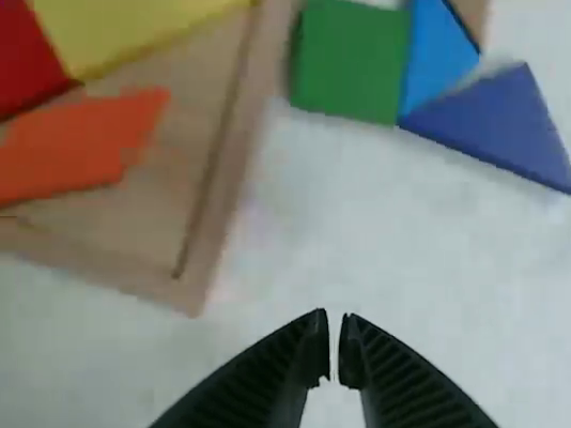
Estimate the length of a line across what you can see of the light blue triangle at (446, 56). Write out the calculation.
Physical size ≈ 2.6 cm
Edges: (408, 53), (479, 60)
Size in pixels = √((479 − 408)² + (60 − 53)²) = 71 px
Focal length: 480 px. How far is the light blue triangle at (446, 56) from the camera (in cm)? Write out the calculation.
Depth = focal length × physical size ÷ size in pixels = 480 × 2.6 ÷ 71 = 17.6 cm
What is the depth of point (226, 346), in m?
0.185
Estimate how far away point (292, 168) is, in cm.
18.1
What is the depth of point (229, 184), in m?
0.177
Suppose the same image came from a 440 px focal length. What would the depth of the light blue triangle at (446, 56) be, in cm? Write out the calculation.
Depth = focal length × physical size ÷ size in pixels = 440 × 2.6 ÷ 71 = 16.1 cm
